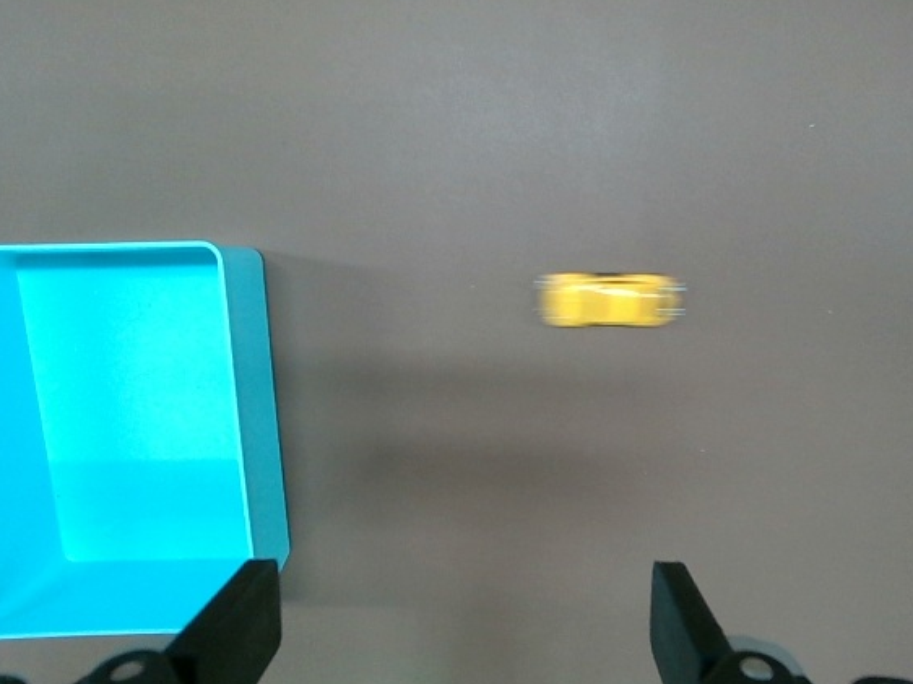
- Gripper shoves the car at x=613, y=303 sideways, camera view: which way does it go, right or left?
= right
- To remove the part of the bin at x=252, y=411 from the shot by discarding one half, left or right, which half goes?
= left
